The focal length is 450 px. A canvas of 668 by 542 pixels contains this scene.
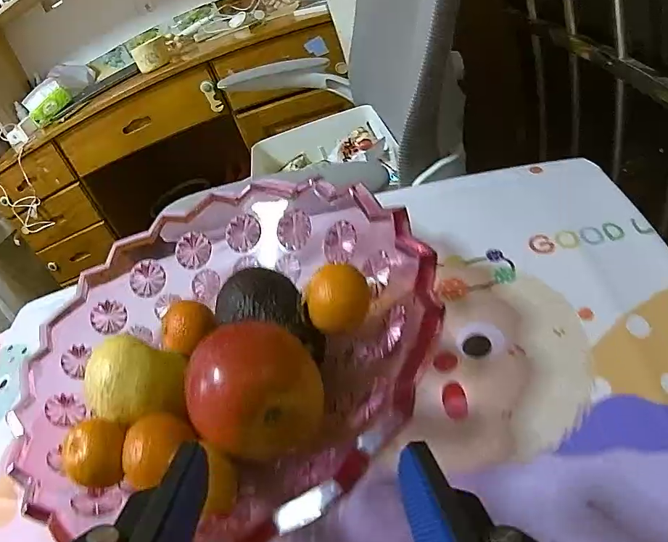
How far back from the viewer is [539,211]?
1.072 feet

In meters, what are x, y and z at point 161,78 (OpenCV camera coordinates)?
(-0.414, -0.494, 0.974)

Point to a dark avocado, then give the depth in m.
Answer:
(258, 293), 0.252 m

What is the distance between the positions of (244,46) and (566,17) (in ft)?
2.386

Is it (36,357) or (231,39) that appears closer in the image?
(36,357)

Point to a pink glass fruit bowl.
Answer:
(157,286)

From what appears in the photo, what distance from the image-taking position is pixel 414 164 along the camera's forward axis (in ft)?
1.629

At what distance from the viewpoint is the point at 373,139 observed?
0.771 m

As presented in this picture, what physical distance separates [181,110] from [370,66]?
0.578 metres

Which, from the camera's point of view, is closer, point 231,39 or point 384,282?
point 384,282

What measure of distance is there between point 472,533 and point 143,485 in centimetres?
16.9

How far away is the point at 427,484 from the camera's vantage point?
0.091 m

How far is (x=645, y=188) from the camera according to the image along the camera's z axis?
1.434 ft

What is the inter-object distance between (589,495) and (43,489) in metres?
0.281

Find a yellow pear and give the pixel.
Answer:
(131, 377)

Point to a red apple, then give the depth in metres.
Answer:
(254, 391), 0.182 metres

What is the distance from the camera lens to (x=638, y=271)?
0.257 meters

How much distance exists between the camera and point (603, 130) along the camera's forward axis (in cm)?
50.0

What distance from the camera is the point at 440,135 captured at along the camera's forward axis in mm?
509

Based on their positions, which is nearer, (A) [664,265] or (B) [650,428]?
(B) [650,428]

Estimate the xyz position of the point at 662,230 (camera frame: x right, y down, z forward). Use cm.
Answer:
(38.8, -6.3, 42.0)
